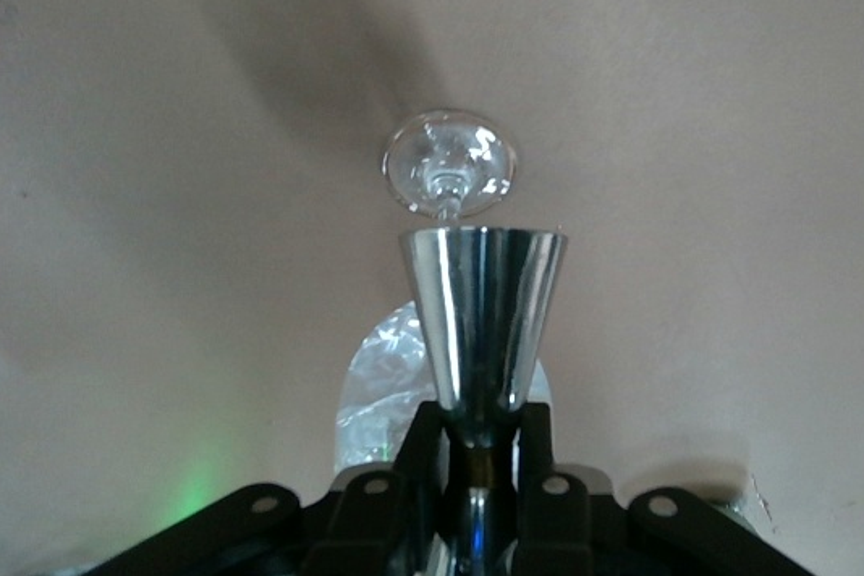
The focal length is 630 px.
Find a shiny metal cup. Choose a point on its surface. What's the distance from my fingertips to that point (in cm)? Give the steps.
Where the fingertips would meet: pixel (481, 464), depth: about 16.4 cm
Shiny metal cup: pixel (481, 280), depth: about 14.0 cm
Ahead = object depth - fingertip depth = 14.0 - 16.4 = -2.4 cm
Right of the fingertips: about 0.1 cm
Down from the fingertips: about -5.0 cm
Total distance = sqrt(ahead^2 + right^2 + down^2) = sqrt((-2.4)^2 + 0.1^2 + (-5.0)^2) = 5.5 cm
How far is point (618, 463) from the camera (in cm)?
59.6
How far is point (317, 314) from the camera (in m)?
0.403
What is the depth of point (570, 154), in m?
0.326
